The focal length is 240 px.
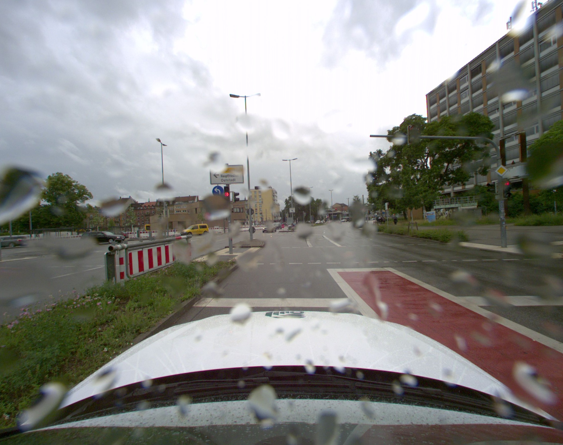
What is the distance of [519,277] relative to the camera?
233 inches

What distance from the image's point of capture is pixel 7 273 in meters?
8.84

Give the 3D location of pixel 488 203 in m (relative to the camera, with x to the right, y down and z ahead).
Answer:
(32.33, -2.98, 37.17)

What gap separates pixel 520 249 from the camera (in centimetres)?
1041

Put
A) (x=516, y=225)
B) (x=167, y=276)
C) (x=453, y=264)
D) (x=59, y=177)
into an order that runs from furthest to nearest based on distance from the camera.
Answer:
(x=59, y=177)
(x=516, y=225)
(x=453, y=264)
(x=167, y=276)

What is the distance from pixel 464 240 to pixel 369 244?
558 cm

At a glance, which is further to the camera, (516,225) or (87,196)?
(87,196)

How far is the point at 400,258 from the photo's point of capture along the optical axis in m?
9.32

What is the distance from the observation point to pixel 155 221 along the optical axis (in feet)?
176

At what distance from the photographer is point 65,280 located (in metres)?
7.12

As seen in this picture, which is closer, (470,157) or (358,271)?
(358,271)

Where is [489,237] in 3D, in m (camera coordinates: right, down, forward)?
(13.36, 0.92, 15.26)

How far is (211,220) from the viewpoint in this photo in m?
59.4

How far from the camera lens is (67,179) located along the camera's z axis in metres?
75.2

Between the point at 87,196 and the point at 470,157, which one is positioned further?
the point at 87,196

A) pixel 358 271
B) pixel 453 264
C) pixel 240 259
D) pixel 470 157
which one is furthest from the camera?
pixel 470 157

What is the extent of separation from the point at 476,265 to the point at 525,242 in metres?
7.64

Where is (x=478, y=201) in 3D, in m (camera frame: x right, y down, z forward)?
(30.73, -3.20, 37.07)

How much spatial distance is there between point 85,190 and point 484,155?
104626mm

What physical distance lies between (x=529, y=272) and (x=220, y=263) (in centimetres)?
917

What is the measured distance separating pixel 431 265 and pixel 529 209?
1286 inches

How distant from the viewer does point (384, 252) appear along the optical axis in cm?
1124

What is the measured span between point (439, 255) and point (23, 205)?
10005cm
